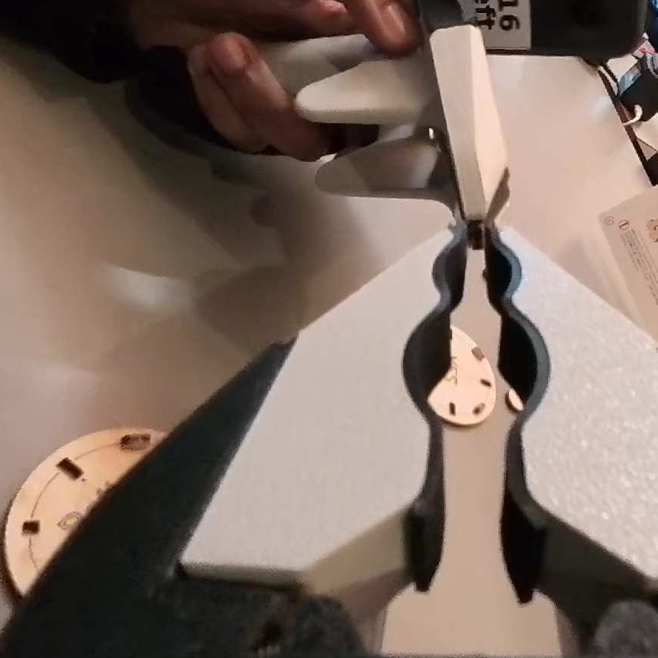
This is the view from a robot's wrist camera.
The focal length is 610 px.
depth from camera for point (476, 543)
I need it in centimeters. Measured from the camera, point (476, 543) is 23.4 centimeters away.
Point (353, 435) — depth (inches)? The z-distance from the camera to point (353, 435) is 3.2 inches.
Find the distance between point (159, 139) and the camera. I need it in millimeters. The camera is separated from point (159, 139) by 267 millimeters.
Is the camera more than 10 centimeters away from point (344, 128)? Yep
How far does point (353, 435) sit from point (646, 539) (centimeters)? Measured point to point, point (646, 539) and point (353, 435) are 3.8 centimeters apart.
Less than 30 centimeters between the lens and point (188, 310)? Yep
